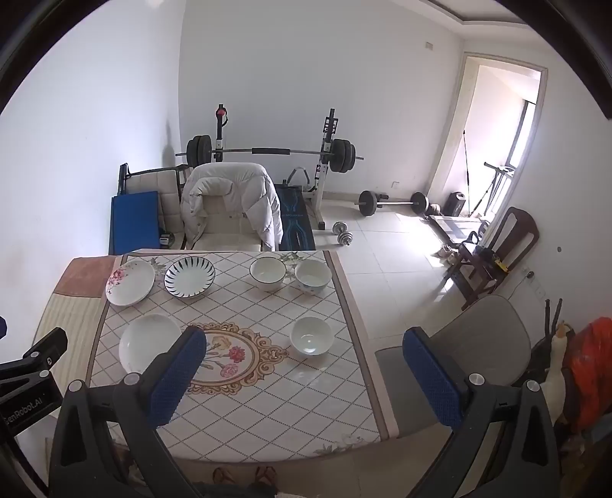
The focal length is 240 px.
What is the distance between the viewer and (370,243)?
86.68 inches

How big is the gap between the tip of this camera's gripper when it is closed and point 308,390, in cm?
49.0

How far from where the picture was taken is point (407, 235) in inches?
94.93

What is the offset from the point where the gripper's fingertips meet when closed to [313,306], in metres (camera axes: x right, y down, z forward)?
(0.028, 0.107, 0.591)

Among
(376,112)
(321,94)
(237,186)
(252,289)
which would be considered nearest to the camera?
(252,289)

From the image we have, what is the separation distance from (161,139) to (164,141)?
0.190ft

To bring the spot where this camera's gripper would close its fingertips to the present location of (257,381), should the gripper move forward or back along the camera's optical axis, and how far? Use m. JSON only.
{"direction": "forward", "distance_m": 0.396}

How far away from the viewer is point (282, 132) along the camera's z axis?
6.981 feet

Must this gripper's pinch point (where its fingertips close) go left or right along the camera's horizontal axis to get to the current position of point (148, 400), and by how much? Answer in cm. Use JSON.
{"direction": "left", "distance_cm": 5.7}

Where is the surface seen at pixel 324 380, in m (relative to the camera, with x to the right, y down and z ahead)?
(0.052, 0.308, 0.549)

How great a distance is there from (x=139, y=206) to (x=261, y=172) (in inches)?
29.28

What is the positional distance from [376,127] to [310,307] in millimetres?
2284

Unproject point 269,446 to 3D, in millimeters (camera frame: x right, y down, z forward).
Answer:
(-79, 420, 407)

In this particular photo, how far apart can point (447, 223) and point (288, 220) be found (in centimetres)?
207.7

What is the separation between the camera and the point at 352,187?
268.5 cm

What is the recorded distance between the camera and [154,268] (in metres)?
0.742

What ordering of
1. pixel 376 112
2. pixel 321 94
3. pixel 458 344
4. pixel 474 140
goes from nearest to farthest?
pixel 458 344 < pixel 321 94 < pixel 376 112 < pixel 474 140

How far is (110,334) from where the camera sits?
52.2 cm

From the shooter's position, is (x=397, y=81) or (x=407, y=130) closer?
(x=397, y=81)

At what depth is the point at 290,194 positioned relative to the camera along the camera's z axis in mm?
2275

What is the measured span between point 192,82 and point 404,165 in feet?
8.317

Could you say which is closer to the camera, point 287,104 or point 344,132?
point 287,104

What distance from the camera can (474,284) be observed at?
6.307ft

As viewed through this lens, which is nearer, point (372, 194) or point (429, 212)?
point (372, 194)

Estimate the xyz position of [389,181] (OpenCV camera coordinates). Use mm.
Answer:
(1060, -975, 2673)

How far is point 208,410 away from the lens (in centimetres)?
44.8

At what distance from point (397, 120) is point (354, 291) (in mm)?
1931
